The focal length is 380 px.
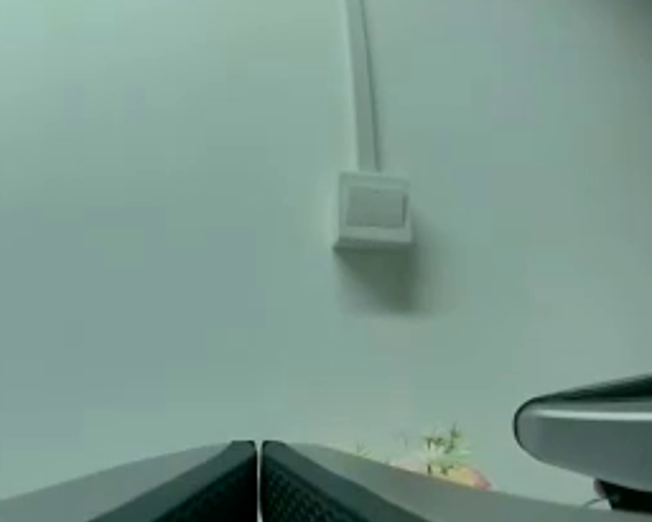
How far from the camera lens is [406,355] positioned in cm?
45.5

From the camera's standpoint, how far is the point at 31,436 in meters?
0.36

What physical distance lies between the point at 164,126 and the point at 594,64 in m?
0.75

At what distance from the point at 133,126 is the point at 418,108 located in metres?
0.39

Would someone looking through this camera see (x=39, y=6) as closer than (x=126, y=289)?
No

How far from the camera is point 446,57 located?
0.55 m

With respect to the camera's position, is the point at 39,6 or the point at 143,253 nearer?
the point at 143,253

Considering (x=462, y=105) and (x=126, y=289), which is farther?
(x=462, y=105)

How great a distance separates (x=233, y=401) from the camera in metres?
0.41

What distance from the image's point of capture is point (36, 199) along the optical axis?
414mm

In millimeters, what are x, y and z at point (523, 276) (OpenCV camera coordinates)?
(263, 21, 499)

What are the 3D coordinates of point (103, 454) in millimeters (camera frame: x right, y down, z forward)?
(-253, 232, 375)

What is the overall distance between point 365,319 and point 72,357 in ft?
1.16

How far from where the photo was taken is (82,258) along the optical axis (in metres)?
0.41

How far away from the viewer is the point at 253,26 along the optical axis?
0.51m

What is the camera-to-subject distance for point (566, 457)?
0.464 feet

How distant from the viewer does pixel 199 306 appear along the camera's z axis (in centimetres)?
42.6

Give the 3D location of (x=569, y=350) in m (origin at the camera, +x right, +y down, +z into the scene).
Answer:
(0.332, 0.120, 0.491)

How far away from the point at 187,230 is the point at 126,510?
0.41m

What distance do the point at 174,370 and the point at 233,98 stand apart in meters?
0.36

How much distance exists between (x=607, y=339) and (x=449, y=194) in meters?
0.31
